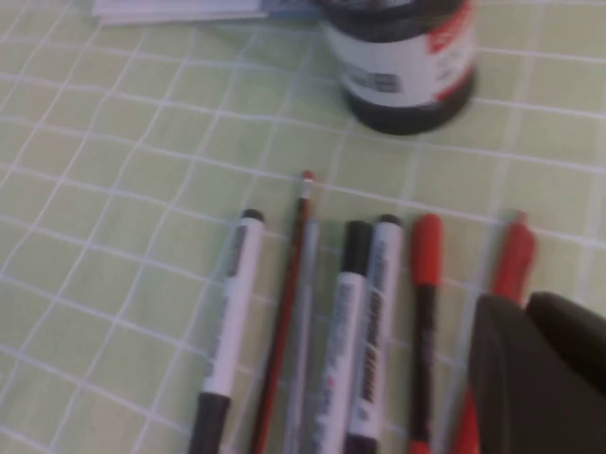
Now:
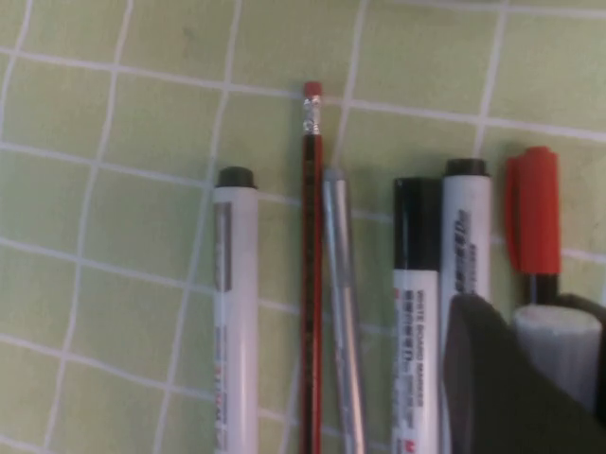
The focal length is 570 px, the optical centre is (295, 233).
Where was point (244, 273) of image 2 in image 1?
[247, 271]
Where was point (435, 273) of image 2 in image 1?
[362, 277]
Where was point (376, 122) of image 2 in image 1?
[342, 197]
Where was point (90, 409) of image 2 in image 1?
[124, 356]
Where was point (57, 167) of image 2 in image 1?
[144, 208]
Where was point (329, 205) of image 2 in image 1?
[306, 238]
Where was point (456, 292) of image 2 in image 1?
[373, 288]
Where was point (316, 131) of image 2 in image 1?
[306, 197]
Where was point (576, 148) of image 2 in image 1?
[454, 220]
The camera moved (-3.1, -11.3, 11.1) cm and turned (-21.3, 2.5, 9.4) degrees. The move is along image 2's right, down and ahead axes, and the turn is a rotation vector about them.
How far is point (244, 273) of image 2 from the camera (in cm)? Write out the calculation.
Same point in image 1: (247, 271)
Lens distortion: small
Corrected for the turn = (247, 271) rotated by (21.3, -2.5, -9.4) degrees = (208, 64)
Shift in y = 64 - 273 = -209 px
Pixels from centre = 64 - 233 = -169 px
Depth = (focal length × move down - pixels from centre × move ahead) / shift = (570 × (-11.3) - (-169) × 11.1) / (-209) = (-6441 - (-1875.9)) / (-209) = -4565.1 / (-209) = 21.8 cm
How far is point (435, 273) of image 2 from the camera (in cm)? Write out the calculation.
Same point in image 1: (362, 277)
Lens distortion: small
Corrected for the turn = (362, 277) rotated by (21.3, -2.5, -9.4) degrees = (328, 51)
Shift in y = 51 - 273 = -222 px
Pixels from centre = 51 - 233 = -182 px
Depth = (focal length × move down - pixels from centre × move ahead) / shift = (570 × (-11.3) - (-182) × 11.1) / (-222) = (-6441 - (-2020.2)) / (-222) = -4420.8 / (-222) = 19.9 cm
